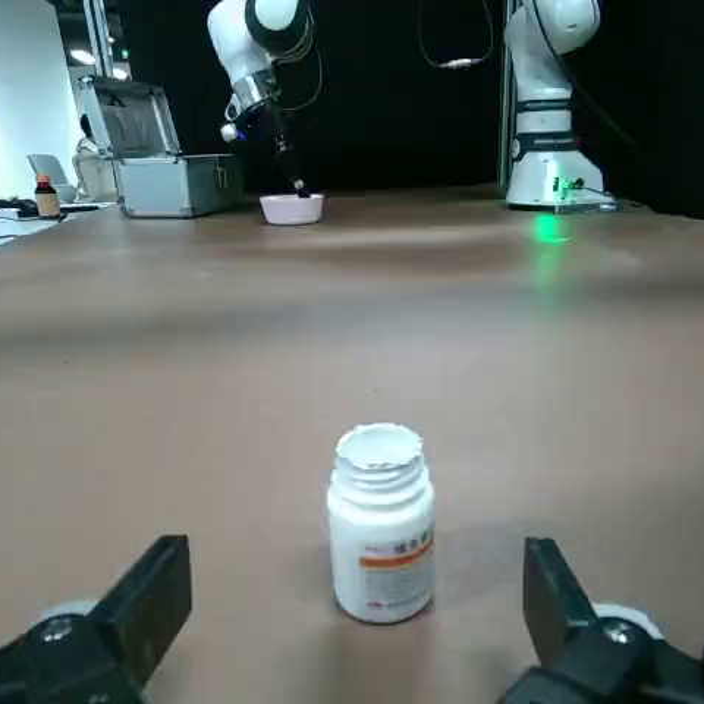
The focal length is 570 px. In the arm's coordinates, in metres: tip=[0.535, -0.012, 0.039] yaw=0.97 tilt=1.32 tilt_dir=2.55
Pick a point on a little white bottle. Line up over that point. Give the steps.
Little white bottle: pixel (383, 522)
Where the gripper would land: (369, 650)
Gap right in the picture ≈ 0.005 m
Gap up in the picture ≈ 0.010 m
Picture right, in the arm's axes = (cos(yaw), sin(yaw)) = (cos(0.97), sin(0.97)) = (0.565, 0.825)
Picture up, in the arm's axes = (-sin(yaw), cos(yaw)) = (-0.825, 0.565)
Move = gap right * picture right + gap up * picture up = 0.005 * (0.565, 0.825) + 0.010 * (-0.825, 0.565) = (-0.005, 0.010) m
Target = tip + move = (0.535, -0.012) + (-0.005, 0.010) = (0.530, -0.002) m
Length of the move = sqrt((-0.005)^2 + 0.010^2) = 0.011 m
Lined up to begin with (within 0.02 m)? 0.011 < 0.02, so yes
